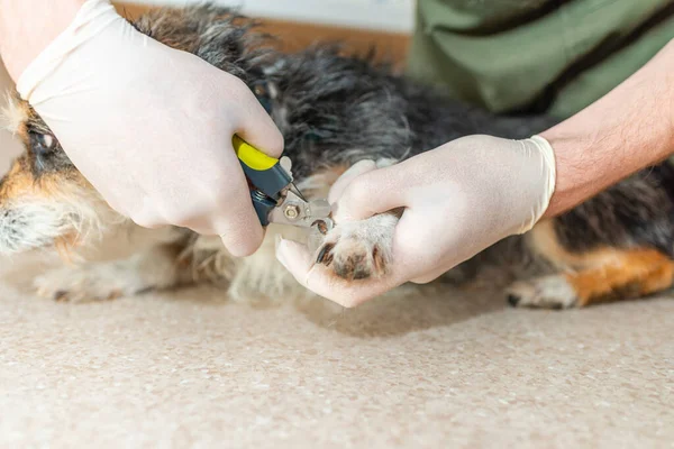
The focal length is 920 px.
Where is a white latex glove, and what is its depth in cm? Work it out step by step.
Pixel: (436, 210)
Edge pixels: (290, 271), (553, 158)
Size in the image = √((553 − 290)² + (271 − 158)²) = 286 px
Real size ≈ 18.5 cm
Distance from the camera = focal length × real size ÷ size in the image = 920 × 18.5 ÷ 286 = 59.5 cm
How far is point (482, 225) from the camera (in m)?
0.604
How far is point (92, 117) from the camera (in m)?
0.583
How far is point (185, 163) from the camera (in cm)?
57.8
